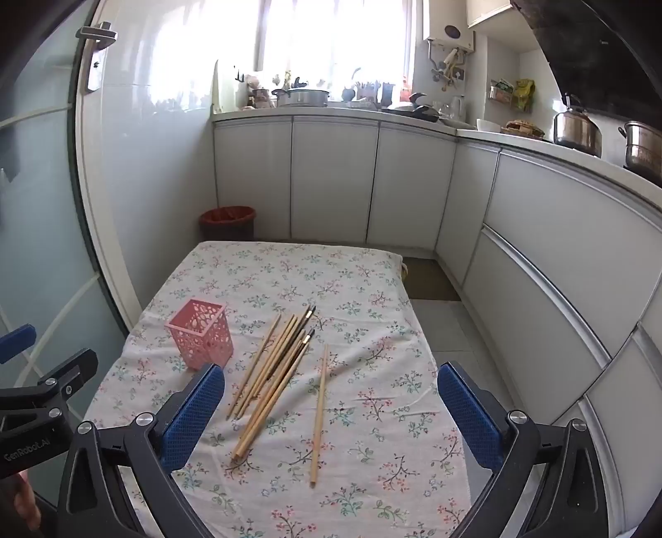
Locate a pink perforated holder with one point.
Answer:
[202,333]

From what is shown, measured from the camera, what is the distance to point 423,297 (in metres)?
1.13

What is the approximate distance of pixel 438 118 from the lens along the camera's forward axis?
1.04 metres

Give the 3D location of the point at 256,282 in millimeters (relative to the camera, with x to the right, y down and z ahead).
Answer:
(-182, -22, 593)

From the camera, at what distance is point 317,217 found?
49.43 inches

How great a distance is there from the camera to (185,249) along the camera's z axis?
3.068 ft

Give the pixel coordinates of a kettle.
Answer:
(577, 128)

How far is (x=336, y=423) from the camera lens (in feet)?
1.06

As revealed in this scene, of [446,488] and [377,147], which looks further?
[377,147]

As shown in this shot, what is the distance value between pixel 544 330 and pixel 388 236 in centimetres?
94.0

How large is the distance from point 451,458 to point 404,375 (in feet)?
0.54

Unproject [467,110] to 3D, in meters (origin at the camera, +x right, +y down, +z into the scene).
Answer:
(0.904, -1.207, 1.203)

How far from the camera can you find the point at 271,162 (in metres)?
1.08

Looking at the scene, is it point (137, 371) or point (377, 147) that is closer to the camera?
point (137, 371)

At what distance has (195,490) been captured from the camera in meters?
0.21

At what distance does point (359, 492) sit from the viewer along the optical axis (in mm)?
239

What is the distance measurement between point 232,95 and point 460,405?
158.3cm

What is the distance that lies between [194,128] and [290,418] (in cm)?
112.3

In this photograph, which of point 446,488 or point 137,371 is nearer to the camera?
point 446,488

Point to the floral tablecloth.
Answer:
(360, 434)
